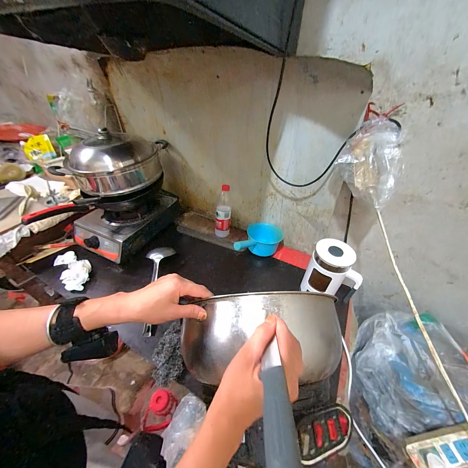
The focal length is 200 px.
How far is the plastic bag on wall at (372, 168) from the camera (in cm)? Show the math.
Edge pixels: (398, 125), (355, 195)
Real size ≈ 20.8 cm
Apparent size = √((398 − 355)² + (195 − 125)²) = 82 px
Depth = focal length × real size / apparent size = 200 × 20.8 / 82 = 50.7 cm
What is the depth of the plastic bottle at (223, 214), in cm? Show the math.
Edge pixels: (226, 184), (221, 238)
Real size ≈ 22.8 cm
Apparent size = √((226 − 221)² + (238 − 184)²) = 54 px
Depth = focal length × real size / apparent size = 200 × 22.8 / 54 = 84.4 cm
